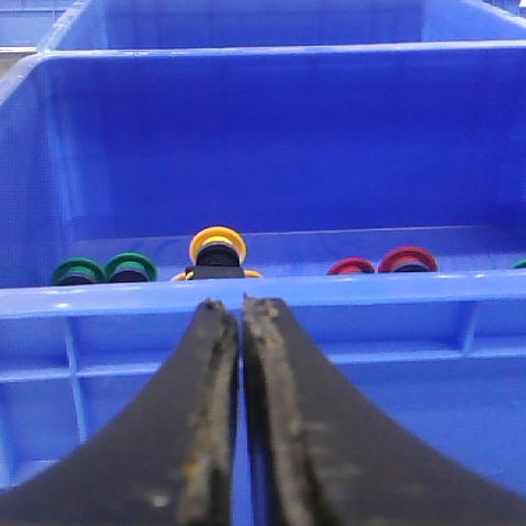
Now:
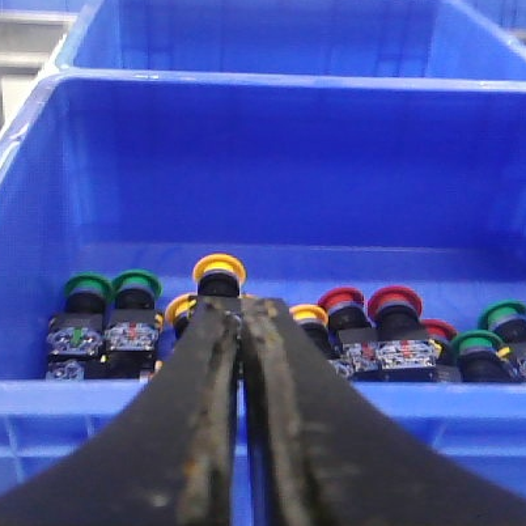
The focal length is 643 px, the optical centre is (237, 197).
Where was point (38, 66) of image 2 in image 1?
hidden
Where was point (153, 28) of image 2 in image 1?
[141, 36]
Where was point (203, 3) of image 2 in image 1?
[189, 8]
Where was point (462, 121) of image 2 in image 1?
[461, 82]
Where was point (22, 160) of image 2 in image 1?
[1, 124]
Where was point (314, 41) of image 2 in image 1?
[304, 40]
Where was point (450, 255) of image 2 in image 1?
[462, 231]
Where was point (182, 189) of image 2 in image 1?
[175, 173]
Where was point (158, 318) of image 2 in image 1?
hidden
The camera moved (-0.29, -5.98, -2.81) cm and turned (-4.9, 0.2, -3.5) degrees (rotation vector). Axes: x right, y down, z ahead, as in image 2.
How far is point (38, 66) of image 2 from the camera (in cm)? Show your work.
In image 1: hidden, so can't triangulate
Depth by eye ≈ 106.0 cm
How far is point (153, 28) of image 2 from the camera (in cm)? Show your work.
In image 1: (141, 36)
Lens distortion: small
With the camera's turn undone = (141, 36) rotated by (4.9, -0.2, 3.5) degrees = (148, -30)
Shift in y = -30 - 28 = -58 px
Pixels from centre = -30 - 197 = -227 px
Depth = (focal length * move down - pixels from centre * move ahead) / shift = (643 * (-5.98) - (-227) * (-2.81)) / (-58) = (-3845.14 - 637.87) / (-58) = -4483.01 / (-58) = 77.3 cm
